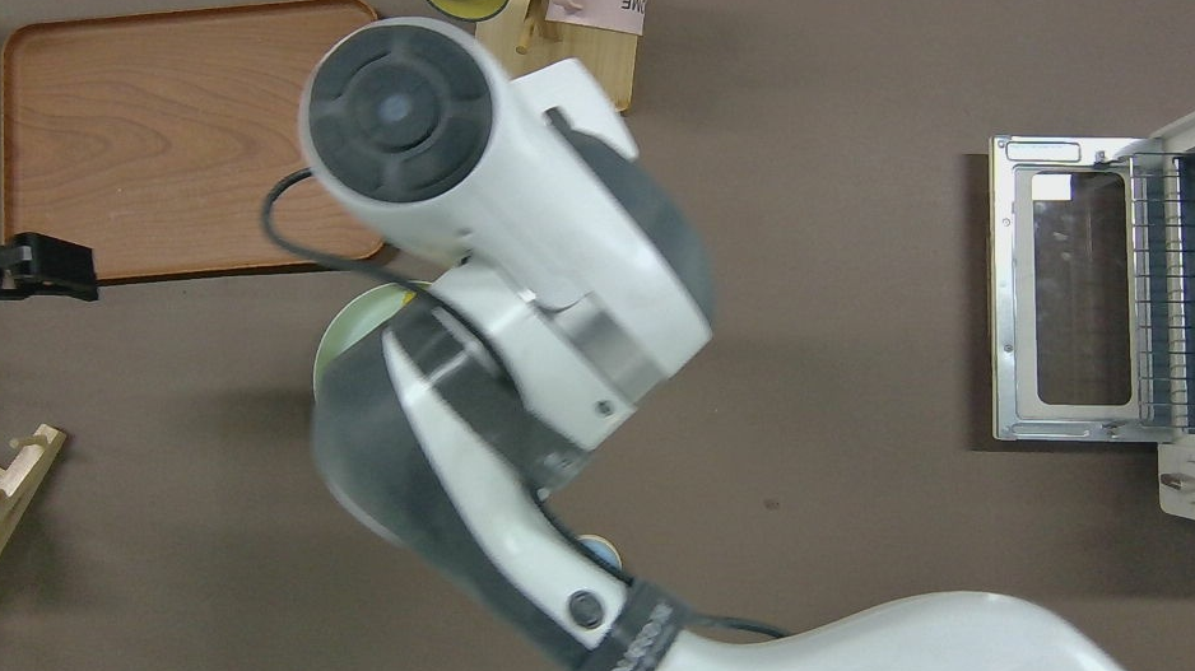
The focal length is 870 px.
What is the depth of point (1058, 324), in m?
0.85
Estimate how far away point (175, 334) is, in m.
0.84
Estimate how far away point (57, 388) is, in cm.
84.2
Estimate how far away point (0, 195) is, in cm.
85.5
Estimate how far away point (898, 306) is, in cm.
85.0
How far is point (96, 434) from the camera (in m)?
0.84
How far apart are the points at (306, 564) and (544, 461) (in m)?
0.59
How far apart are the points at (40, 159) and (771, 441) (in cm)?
76.5
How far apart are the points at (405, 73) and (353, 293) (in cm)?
58.0
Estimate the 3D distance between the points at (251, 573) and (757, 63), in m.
0.70
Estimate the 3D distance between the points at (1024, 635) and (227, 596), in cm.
73.8
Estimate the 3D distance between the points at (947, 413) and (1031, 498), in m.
0.11
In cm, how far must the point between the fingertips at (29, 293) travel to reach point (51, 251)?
11.1
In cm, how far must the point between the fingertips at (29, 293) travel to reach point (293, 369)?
24.7
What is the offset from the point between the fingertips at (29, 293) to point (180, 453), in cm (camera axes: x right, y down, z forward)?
1.1, 15.0, 19.8
